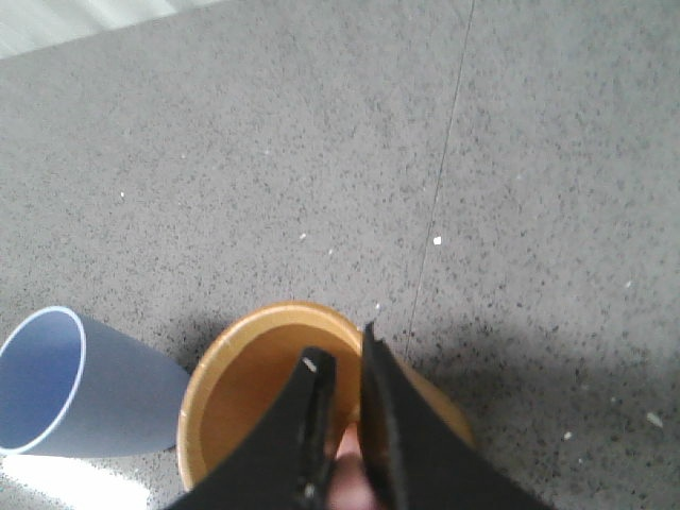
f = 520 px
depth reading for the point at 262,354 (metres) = 0.22
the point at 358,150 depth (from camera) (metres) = 0.39
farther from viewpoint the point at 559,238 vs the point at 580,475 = point at 559,238
